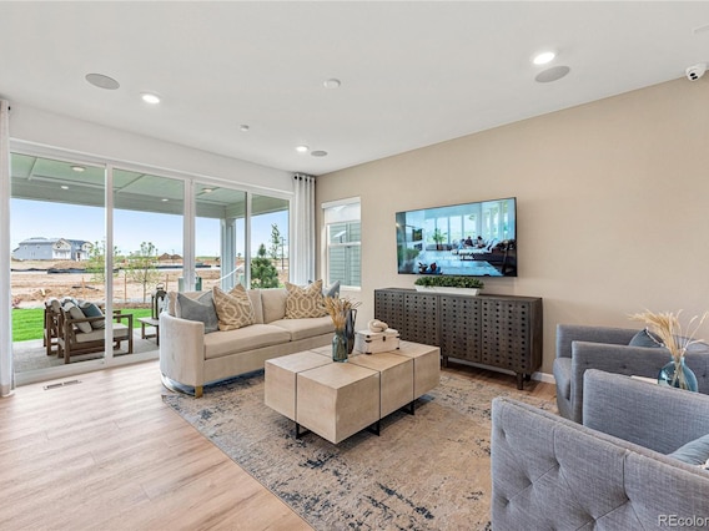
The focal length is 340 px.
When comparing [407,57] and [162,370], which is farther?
[162,370]

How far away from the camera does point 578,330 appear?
8.68 feet

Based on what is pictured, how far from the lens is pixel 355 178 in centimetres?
530

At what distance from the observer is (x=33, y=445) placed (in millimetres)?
2179

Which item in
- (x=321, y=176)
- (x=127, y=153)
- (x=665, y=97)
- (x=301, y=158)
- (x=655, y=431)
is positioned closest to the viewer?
(x=655, y=431)

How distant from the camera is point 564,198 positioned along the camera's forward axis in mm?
3434

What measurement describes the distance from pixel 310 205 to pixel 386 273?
188 centimetres

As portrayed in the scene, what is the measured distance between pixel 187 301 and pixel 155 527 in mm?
2156

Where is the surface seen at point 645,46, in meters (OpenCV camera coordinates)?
(1.97, -1.49, 2.43)

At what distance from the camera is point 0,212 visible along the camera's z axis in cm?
294

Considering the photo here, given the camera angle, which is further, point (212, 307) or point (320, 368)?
point (212, 307)

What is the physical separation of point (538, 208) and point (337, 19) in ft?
8.70

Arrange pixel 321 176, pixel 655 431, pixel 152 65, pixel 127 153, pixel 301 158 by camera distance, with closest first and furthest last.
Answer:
pixel 655 431
pixel 152 65
pixel 127 153
pixel 301 158
pixel 321 176

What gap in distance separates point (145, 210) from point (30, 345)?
1.87m

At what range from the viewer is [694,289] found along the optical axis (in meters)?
2.84

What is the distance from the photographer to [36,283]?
3459 millimetres

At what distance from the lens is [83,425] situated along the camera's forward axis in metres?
2.45

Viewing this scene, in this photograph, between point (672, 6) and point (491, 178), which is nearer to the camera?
point (672, 6)

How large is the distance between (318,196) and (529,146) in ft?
10.8

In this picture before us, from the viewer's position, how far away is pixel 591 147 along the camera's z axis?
3275 mm

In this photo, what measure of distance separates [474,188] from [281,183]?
2974mm

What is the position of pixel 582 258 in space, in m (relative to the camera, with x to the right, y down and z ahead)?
(2.14, -0.06, 3.34)

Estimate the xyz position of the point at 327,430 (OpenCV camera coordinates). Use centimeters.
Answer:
(-17, 101, 209)
